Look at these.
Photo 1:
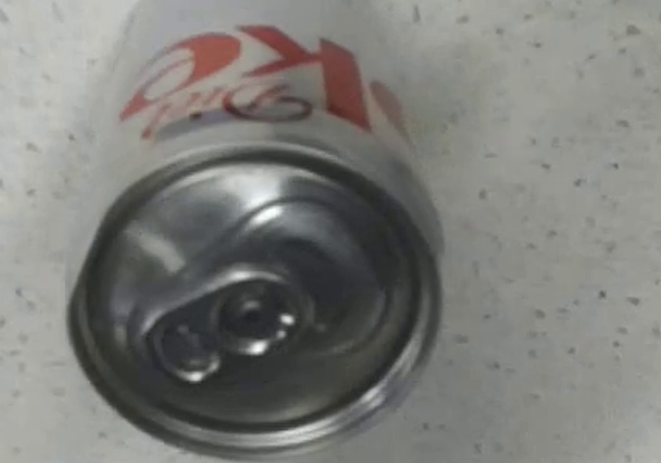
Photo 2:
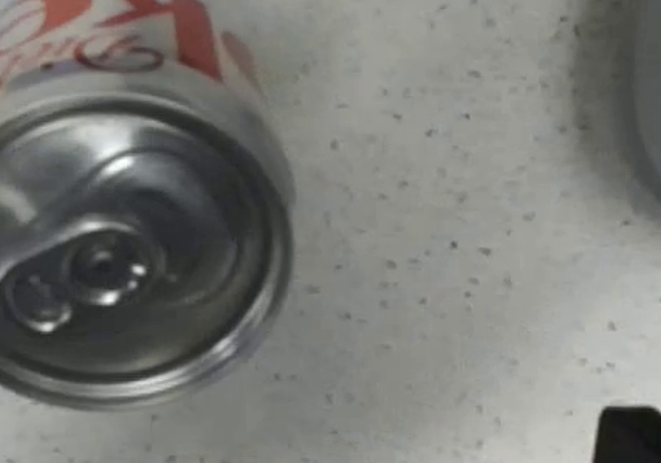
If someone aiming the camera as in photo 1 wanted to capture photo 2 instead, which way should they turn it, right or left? Right.
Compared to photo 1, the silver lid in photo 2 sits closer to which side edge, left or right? Left.
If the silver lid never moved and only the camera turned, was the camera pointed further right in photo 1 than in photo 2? No.
